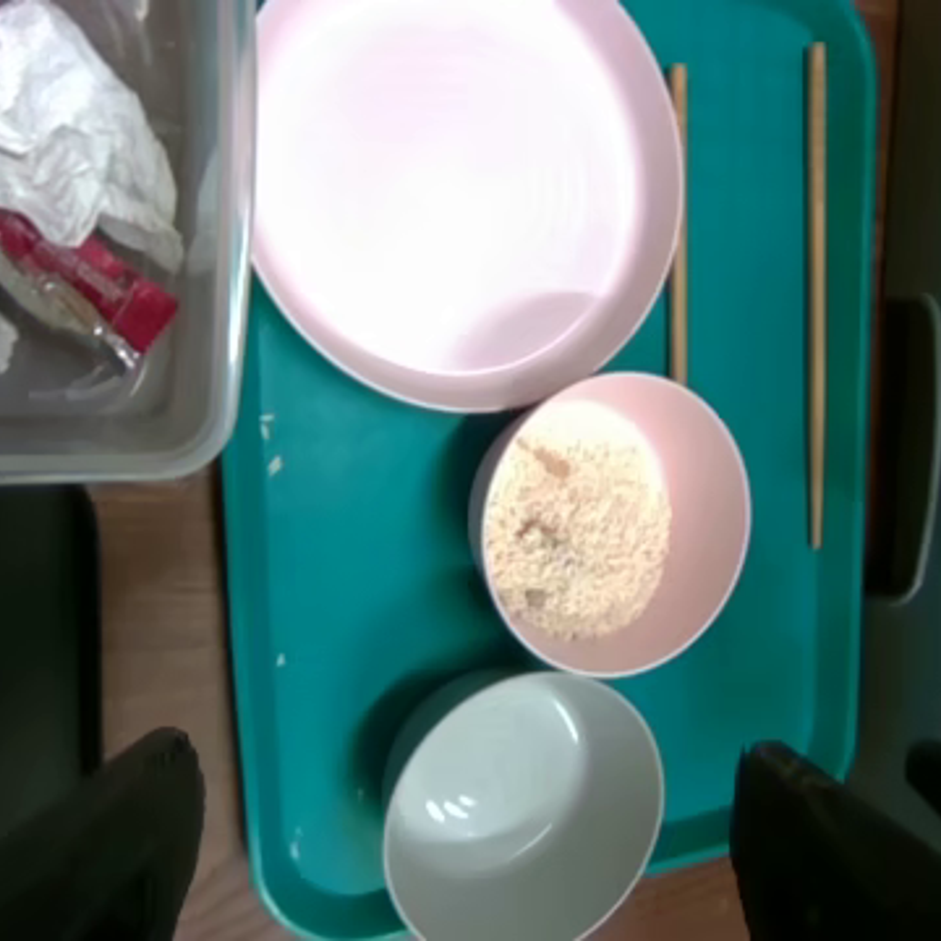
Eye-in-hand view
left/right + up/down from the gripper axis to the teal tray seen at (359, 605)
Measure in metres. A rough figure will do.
In the tool frame, pointing the fingers straight at the teal tray seen at (359, 605) calls for a shift of 0.05 m to the left and 0.13 m down.

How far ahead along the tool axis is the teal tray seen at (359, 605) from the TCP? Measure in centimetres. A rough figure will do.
Still 22 cm.

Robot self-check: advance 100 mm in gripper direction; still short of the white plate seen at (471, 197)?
yes

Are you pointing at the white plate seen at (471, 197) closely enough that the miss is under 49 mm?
yes

